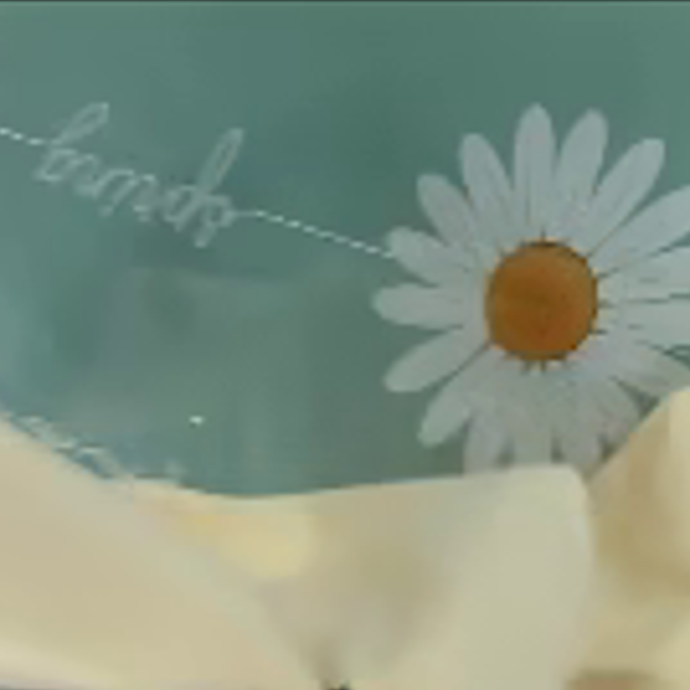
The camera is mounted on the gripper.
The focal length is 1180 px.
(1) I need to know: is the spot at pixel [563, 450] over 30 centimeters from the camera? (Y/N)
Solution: Y
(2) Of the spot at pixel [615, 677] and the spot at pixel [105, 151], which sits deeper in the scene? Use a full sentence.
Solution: Of the spot at pixel [615, 677] and the spot at pixel [105, 151], the more distant from the viewpoint is the spot at pixel [105, 151].
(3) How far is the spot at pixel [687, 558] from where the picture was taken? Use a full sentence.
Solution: Along the camera's viewing axis, the spot at pixel [687, 558] is 34.7 centimeters out.
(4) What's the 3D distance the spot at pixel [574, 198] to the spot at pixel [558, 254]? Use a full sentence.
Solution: The direct distance between the spot at pixel [574, 198] and the spot at pixel [558, 254] works out to 1.8 centimeters.
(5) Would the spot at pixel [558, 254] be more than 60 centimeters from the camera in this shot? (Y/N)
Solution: N
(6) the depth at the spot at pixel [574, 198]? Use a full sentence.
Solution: The spot at pixel [574, 198] appears at a camera distance of 37.8 centimeters.
